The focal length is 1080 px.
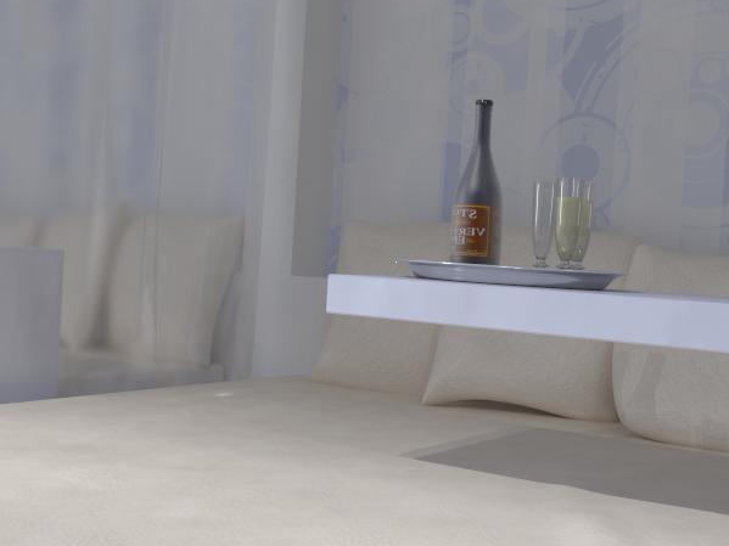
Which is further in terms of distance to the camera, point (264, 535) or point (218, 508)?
point (218, 508)

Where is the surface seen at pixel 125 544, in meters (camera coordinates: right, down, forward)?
(-0.30, 0.35, 1.36)

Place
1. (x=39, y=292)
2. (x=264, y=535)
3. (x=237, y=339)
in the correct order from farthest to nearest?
1. (x=237, y=339)
2. (x=39, y=292)
3. (x=264, y=535)

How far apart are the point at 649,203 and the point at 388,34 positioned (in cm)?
102

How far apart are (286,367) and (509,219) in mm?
835

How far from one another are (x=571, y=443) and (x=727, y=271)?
0.58 meters

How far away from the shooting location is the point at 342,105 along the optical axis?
3.53 meters

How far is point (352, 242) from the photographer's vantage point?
318 centimetres

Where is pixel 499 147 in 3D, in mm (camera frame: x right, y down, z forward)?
(400, -371, 3218)

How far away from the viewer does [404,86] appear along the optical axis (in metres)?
3.40

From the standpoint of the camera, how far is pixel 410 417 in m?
2.58

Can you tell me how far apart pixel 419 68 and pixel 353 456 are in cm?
166

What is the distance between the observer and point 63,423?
2.18 m

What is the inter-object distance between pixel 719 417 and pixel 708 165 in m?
0.79

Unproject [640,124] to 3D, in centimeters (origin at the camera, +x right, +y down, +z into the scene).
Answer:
(76, -41, 298)

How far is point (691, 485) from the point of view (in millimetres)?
1967

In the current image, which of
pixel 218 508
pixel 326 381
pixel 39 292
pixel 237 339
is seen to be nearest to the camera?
pixel 218 508

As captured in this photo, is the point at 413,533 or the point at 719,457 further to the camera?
the point at 719,457

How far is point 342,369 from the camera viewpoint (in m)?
3.06

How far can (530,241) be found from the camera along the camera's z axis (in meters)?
2.86

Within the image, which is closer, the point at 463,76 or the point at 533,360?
the point at 533,360

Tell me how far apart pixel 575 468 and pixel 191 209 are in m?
1.49

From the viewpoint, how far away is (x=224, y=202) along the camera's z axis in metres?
3.23
